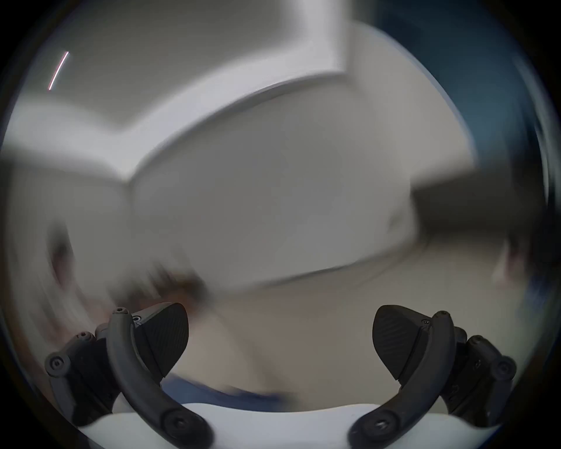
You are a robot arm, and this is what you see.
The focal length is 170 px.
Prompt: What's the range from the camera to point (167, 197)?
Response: approx. 1.60 m

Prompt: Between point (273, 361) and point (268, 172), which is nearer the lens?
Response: point (273, 361)

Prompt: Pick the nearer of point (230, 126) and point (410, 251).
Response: point (410, 251)

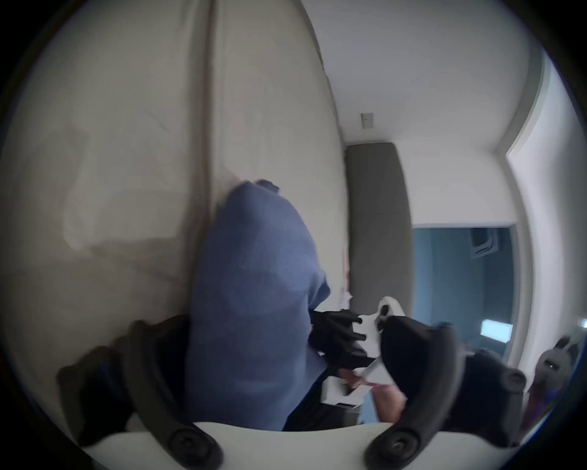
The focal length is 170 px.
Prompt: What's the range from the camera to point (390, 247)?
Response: approx. 1.09 m

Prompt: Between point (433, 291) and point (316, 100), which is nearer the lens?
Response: point (316, 100)

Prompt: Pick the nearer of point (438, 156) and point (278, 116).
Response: point (278, 116)

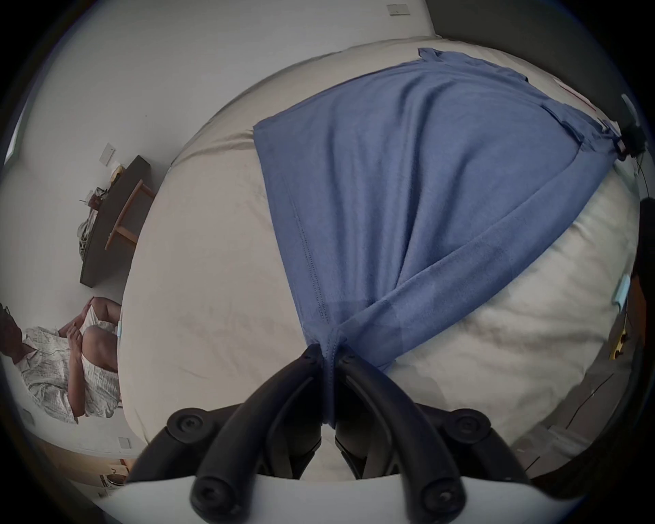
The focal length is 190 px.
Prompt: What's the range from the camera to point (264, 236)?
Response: approx. 0.21 m

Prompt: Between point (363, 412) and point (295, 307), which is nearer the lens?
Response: point (363, 412)

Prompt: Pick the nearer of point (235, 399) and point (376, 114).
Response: point (235, 399)

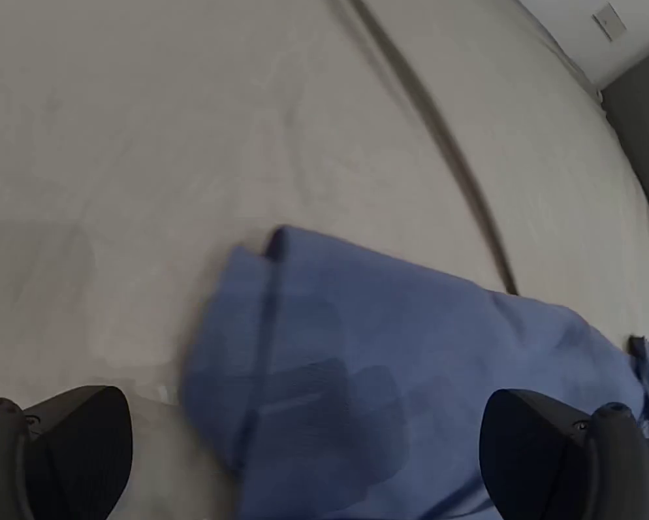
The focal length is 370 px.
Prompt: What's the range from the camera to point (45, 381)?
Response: approx. 0.09 m

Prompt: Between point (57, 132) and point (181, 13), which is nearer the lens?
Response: point (57, 132)

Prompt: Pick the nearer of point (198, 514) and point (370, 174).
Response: point (198, 514)

